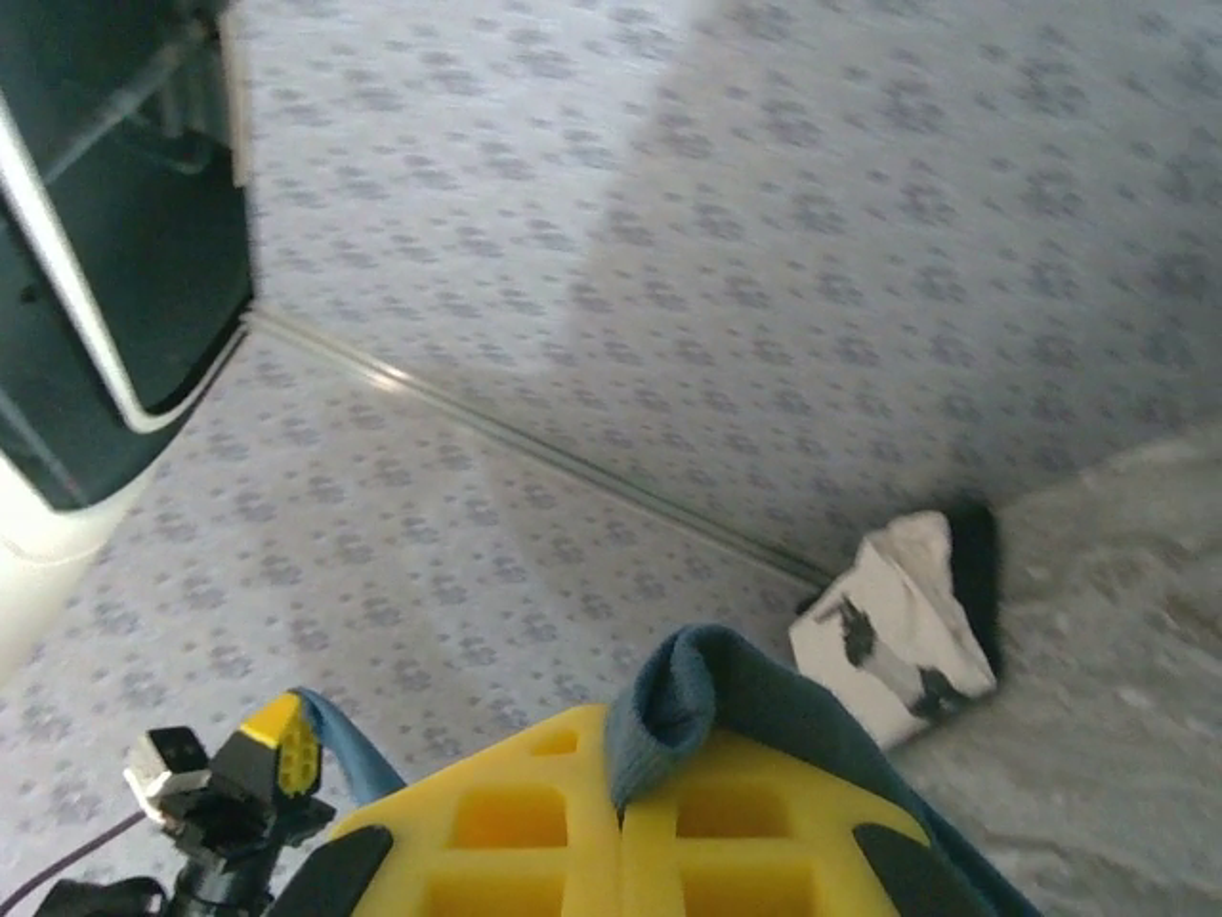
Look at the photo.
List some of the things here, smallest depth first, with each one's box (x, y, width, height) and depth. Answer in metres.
1. black and white cloth: [790, 504, 211, 243]; 0.832 m
2. metal rod: [246, 306, 586, 284]; 1.005 m

